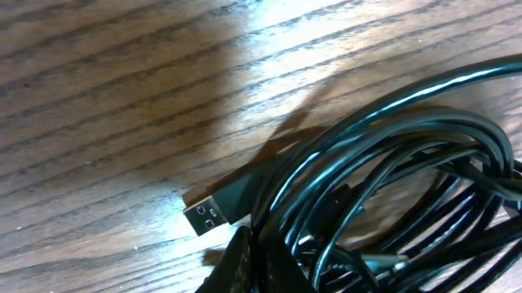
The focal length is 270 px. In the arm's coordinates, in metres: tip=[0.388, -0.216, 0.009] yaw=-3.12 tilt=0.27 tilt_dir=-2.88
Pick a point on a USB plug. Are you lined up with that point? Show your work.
USB plug: pixel (211, 215)
Spot straight below the gripper: (250, 217)
Offset right in the image ≈ -0.015 m
Offset up in the image ≈ 0.003 m
Image right, in the arm's axes = (cos(yaw), sin(yaw)) = (cos(-3.12), sin(-3.12)) = (-1.000, -0.022)
Image up, in the arm's axes = (-sin(yaw), cos(yaw)) = (0.022, -1.000)
Move = offset right · image right + offset up · image up = -0.015 · (-1.000, -0.022) + 0.003 · (0.022, -1.000) = (0.015, -0.003) m
New position = tip + move = (0.388, -0.216) + (0.015, -0.003) = (0.403, -0.219) m
Distance to move = √(0.015² + (-0.003)²) = 0.015 m
Lined up (within 0.02 m)? 0.015 < 0.02, so yes
